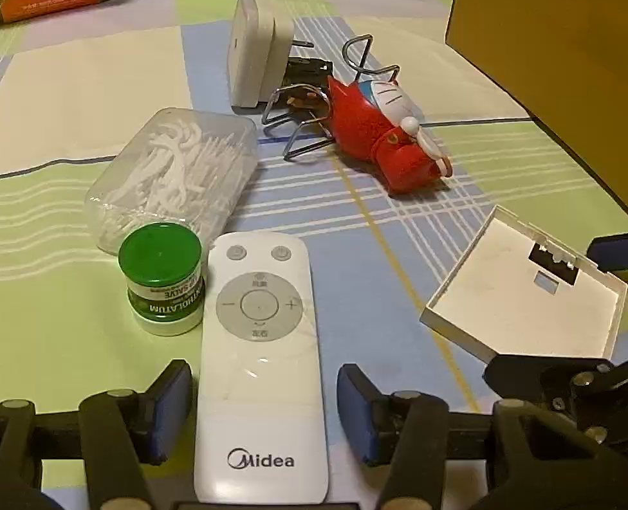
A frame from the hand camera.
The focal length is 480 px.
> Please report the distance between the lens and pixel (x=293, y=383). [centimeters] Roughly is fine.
Roughly 16 cm.
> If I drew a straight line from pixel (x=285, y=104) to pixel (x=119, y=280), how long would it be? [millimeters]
Roughly 155 mm.
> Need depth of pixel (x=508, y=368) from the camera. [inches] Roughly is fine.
Roughly 7 in.
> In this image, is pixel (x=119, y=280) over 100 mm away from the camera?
Yes.
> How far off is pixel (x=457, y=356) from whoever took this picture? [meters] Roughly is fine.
Roughly 0.19 m.
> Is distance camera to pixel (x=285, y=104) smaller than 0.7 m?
Yes.
